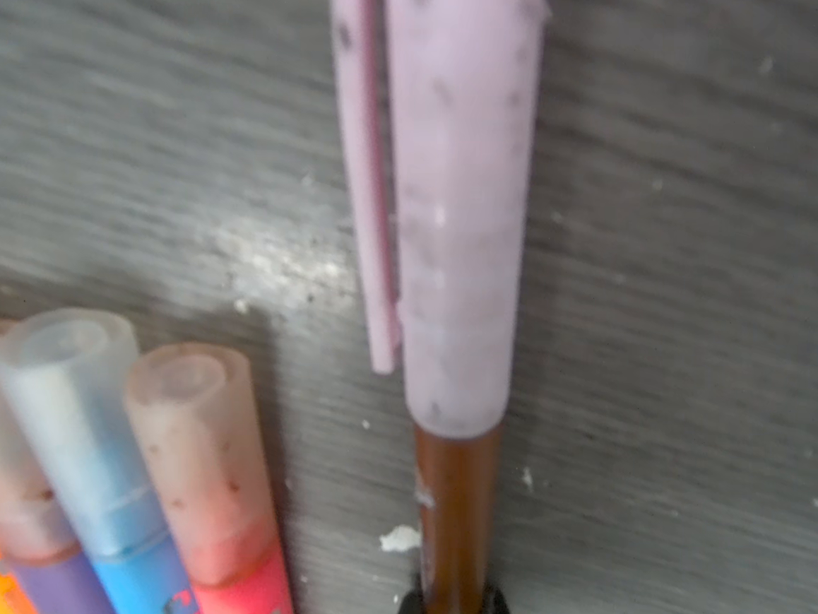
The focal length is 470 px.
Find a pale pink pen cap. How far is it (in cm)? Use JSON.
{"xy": [187, 393], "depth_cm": 6.1}
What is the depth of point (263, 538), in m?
0.077
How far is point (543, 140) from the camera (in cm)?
5.2
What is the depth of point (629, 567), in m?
0.086
